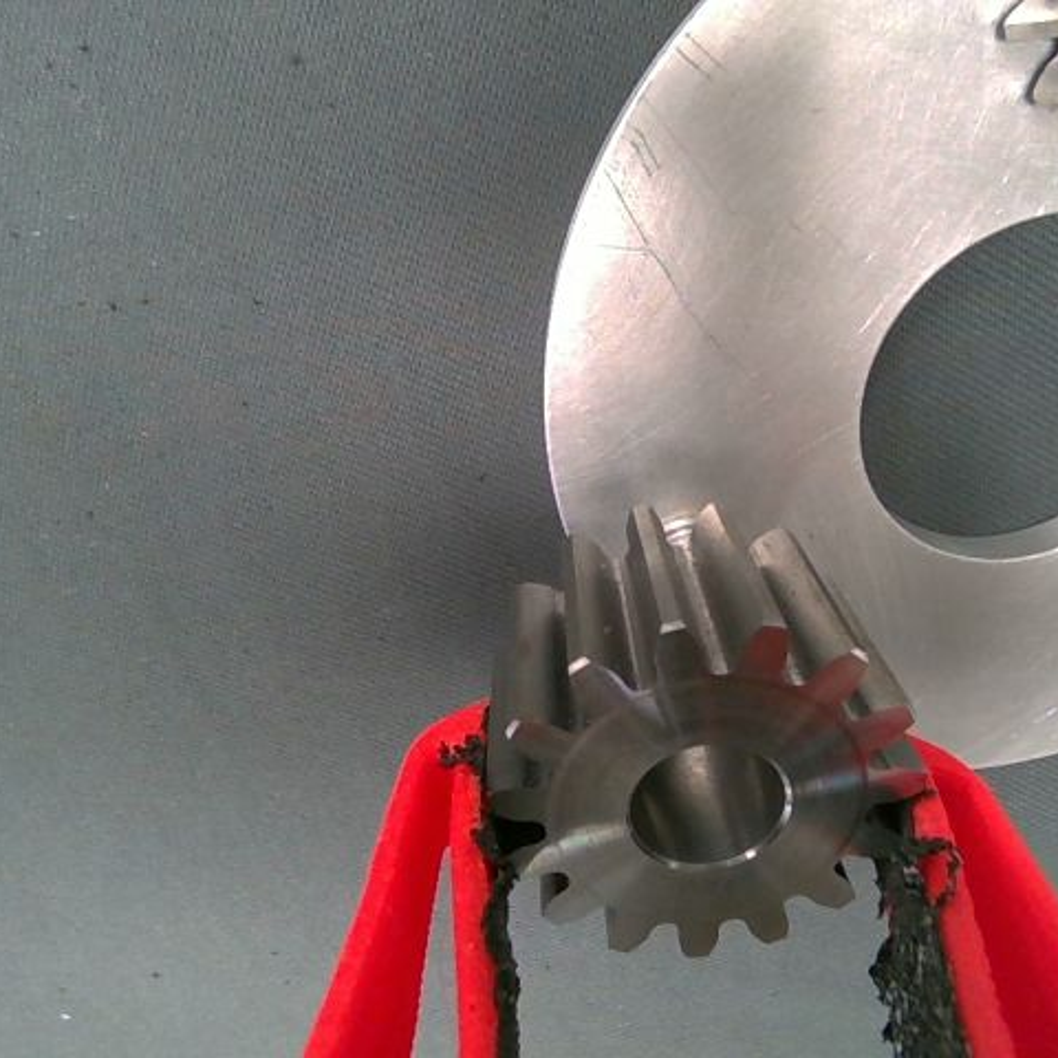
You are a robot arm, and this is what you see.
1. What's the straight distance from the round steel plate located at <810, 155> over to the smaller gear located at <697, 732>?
Roughly 73 millimetres.
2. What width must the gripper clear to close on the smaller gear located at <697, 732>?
Roughly 38 millimetres.
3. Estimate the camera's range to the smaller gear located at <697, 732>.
Roughly 76 millimetres.
